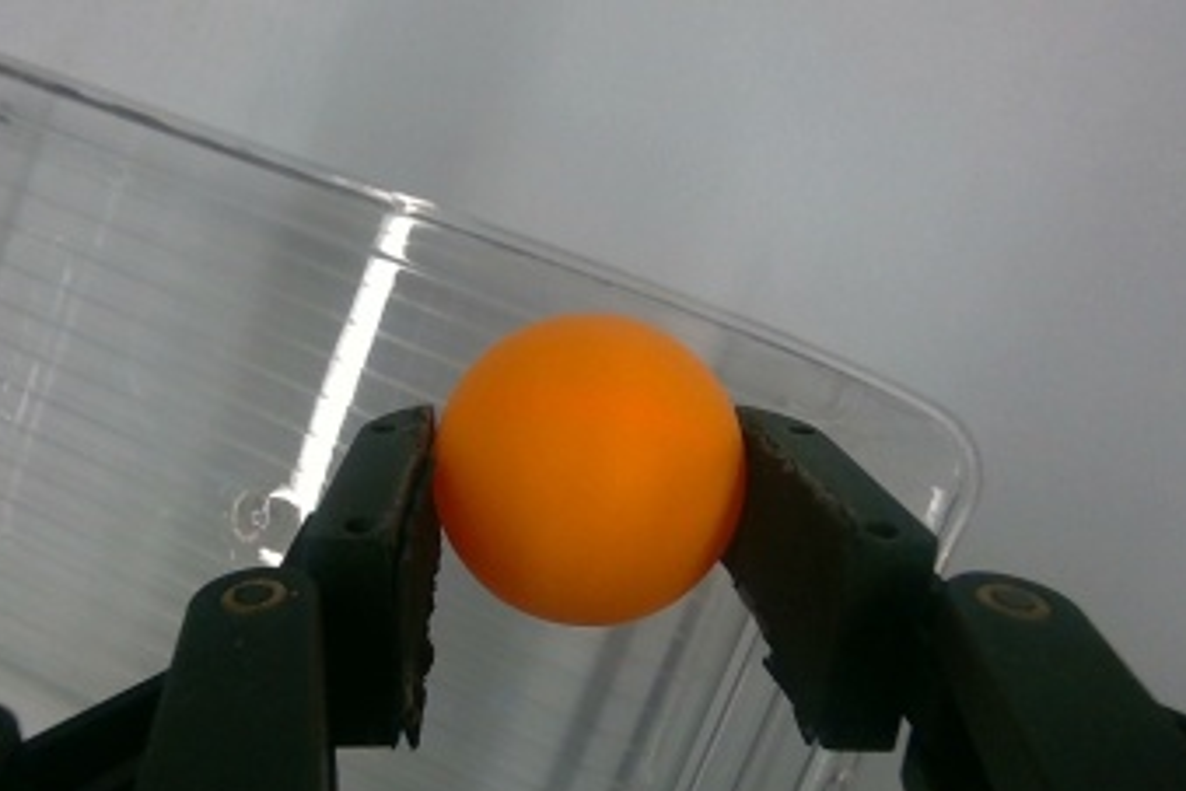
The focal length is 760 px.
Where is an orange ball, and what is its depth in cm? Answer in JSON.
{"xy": [586, 435], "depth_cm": 7.5}
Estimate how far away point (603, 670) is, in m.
0.20
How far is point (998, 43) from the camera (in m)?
0.18
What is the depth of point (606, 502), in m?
0.07
